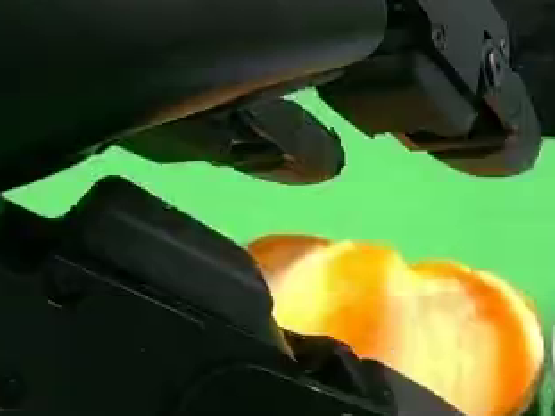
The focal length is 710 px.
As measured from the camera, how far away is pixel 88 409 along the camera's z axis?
0.289ft

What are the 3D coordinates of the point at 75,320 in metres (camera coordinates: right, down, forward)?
(-0.023, 0.013, 0.087)

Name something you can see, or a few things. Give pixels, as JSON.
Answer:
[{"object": "bread", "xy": [418, 320]}]

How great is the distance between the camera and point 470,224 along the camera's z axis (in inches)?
12.67

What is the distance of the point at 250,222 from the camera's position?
0.315 metres

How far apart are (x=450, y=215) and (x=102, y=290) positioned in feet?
0.864

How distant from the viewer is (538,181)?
1.228ft

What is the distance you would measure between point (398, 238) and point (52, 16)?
25.6 cm

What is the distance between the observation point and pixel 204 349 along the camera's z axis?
9.1 centimetres

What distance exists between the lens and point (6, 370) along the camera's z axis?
8.6 cm

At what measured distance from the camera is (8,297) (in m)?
0.085

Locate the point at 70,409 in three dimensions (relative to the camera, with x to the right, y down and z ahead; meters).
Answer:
(-0.024, 0.024, 0.088)

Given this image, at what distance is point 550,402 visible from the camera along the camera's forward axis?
20.3 centimetres
